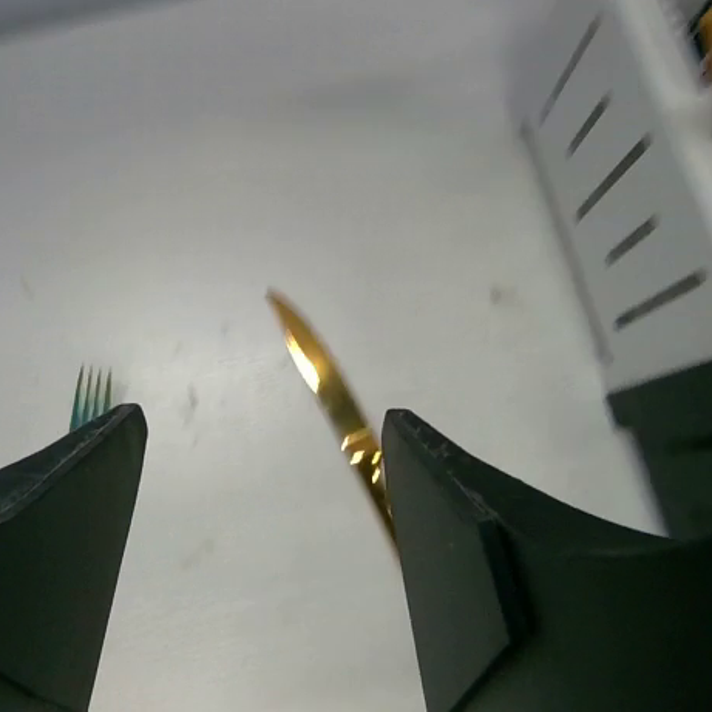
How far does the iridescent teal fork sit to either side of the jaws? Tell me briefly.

Probably 11.1 cm to the left.

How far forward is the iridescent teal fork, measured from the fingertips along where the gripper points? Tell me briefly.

12.3 cm more.

